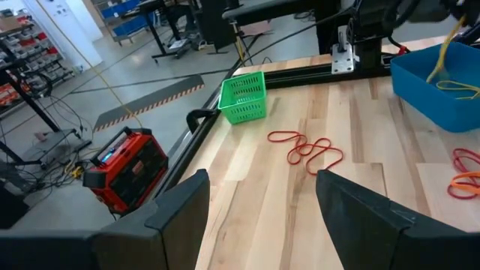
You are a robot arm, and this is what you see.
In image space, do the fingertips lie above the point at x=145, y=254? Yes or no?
Yes

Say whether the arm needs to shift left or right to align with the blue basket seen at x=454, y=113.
Right

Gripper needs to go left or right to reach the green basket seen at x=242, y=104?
Left

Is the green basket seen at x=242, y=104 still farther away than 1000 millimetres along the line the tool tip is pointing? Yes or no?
No

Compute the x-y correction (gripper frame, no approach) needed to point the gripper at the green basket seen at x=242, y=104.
11 millimetres to the left, then 61 millimetres down

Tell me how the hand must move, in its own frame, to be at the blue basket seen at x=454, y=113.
304 millimetres to the right, then 34 millimetres down, then 253 millimetres forward

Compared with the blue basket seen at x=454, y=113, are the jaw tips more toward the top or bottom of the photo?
Bottom

